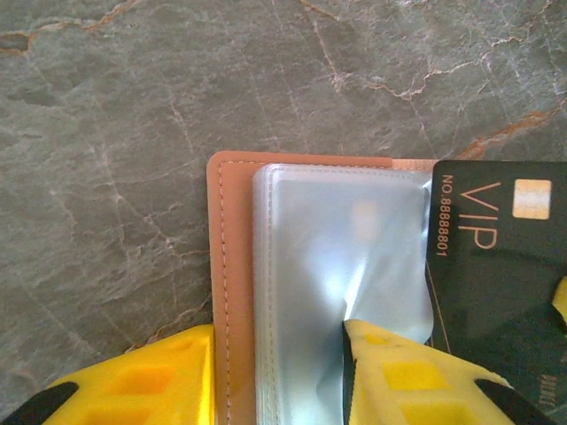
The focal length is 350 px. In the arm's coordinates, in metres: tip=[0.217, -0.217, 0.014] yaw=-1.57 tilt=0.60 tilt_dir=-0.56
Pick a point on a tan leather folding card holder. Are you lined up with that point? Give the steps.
Tan leather folding card holder: at (232, 292)
Spot straight below the gripper: (283, 342)
Gap right in the image: about -0.013 m
Gap up in the image: about 0.013 m
Image right, in the arm's axes = (cos(yaw), sin(yaw)) = (cos(-1.57), sin(-1.57)) = (0.001, -1.000)
Image up, in the arm's axes = (-sin(yaw), cos(yaw)) = (1.000, 0.001)
Move = gap right * image right + gap up * image up = -0.013 * (0.001, -1.000) + 0.013 * (1.000, 0.001) = (0.013, 0.013) m
Goal = tip + move = (0.217, -0.217) + (0.013, 0.013) = (0.230, -0.204) m
Length of the move = sqrt(0.013^2 + 0.013^2) = 0.018 m
Lined up (within 0.02 m)? 0.018 < 0.02, so yes
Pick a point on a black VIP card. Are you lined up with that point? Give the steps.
Black VIP card: at (496, 257)
Spot straight below the gripper: (283, 342)
Gap right in the image: about 0.059 m
Gap up in the image: about 0.021 m
Image right, in the arm's axes = (cos(yaw), sin(yaw)) = (cos(-1.57), sin(-1.57)) = (0.001, -1.000)
Image up, in the arm's axes = (-sin(yaw), cos(yaw)) = (1.000, 0.001)
Move = gap right * image right + gap up * image up = 0.059 * (0.001, -1.000) + 0.021 * (1.000, 0.001) = (0.021, -0.059) m
Goal = tip + move = (0.217, -0.217) + (0.021, -0.059) = (0.238, -0.276) m
Length of the move = sqrt(0.021^2 + (-0.059)^2) = 0.063 m
Lined up (within 0.02 m)? 0.063 >= 0.02, so no
